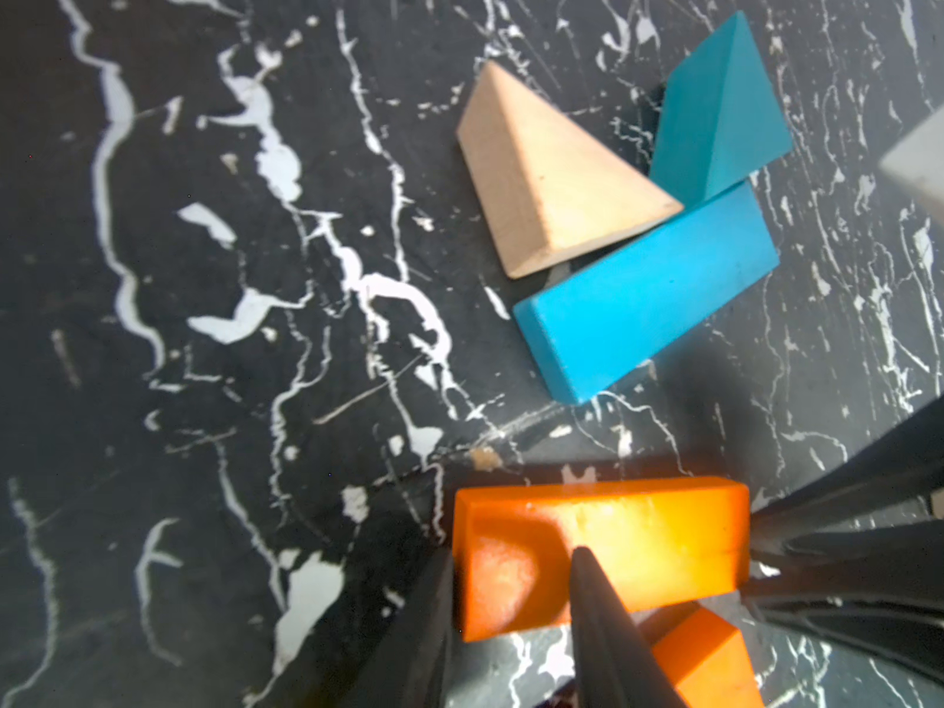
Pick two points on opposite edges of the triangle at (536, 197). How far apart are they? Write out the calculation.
True size: about 3.5 cm
Edges: (497, 249), (586, 132)
Size in pixels = sqrt((586 - 497)^2 + (249 - 132)^2) = 147 px
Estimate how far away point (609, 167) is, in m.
0.092
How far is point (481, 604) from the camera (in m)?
0.086
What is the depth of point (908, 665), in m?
0.085
